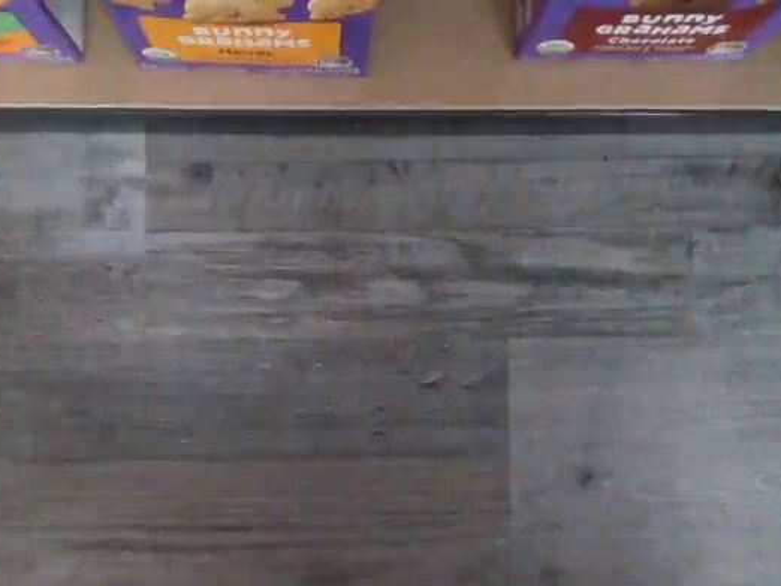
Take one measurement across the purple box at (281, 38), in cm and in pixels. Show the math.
Real size ≈ 13.5 cm
Opposite edges: (123, 38), (370, 38)
Apparent size = 370 - 123 = 247 px
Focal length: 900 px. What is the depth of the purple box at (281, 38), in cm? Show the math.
Distance = focal length * real size / apparent size = 900 * 13.5 / 247 = 49.2 cm
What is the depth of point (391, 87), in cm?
55.2
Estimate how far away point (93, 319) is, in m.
0.618
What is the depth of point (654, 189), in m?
0.621
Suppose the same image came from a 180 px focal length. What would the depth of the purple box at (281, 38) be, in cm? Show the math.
Distance = focal length * real size / apparent size = 180 * 13.5 / 247 = 9.8 cm
